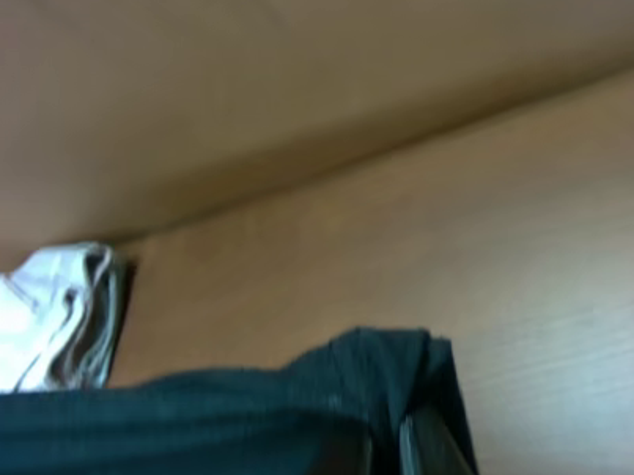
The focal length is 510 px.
closer to camera (pixel x=622, y=464 vs pixel x=493, y=65) = pixel x=622, y=464
pixel x=622, y=464 ↔ pixel x=331, y=101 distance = 18 inches
pixel x=88, y=125 range from camera = 24 inches
distance pixel x=490, y=63 to pixel x=170, y=93 = 13 inches
